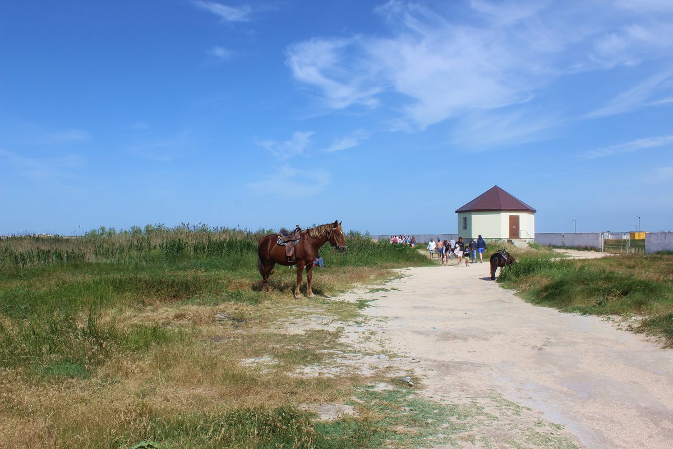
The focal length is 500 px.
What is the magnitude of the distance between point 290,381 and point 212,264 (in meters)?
15.6

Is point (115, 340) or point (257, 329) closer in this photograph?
point (115, 340)

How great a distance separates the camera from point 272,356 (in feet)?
23.0

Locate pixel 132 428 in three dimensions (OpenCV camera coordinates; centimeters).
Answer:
(-162, 162, 400)

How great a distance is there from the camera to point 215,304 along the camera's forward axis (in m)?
11.3

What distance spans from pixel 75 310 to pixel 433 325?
680cm

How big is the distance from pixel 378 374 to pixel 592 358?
336cm

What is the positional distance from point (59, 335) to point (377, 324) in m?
5.66

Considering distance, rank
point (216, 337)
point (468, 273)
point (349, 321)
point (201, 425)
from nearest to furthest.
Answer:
point (201, 425) < point (216, 337) < point (349, 321) < point (468, 273)

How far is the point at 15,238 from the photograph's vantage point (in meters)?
23.3

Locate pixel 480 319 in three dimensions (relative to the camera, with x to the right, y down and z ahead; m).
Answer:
(3.12, 2.05, 10.88)

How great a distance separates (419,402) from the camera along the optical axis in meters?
5.13

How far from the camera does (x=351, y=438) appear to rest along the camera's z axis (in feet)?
13.5

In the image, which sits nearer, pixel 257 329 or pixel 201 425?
pixel 201 425

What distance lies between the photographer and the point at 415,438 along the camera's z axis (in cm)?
419

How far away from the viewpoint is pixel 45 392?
480 cm

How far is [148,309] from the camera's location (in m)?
10.5

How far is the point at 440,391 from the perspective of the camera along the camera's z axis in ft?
18.3

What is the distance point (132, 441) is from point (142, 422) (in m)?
0.29

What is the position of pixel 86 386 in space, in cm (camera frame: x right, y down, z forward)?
(-261, 169, 527)

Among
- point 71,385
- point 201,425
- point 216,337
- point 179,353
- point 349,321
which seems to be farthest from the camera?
point 349,321

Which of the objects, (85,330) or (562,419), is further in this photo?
(85,330)

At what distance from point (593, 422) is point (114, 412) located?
14.3ft
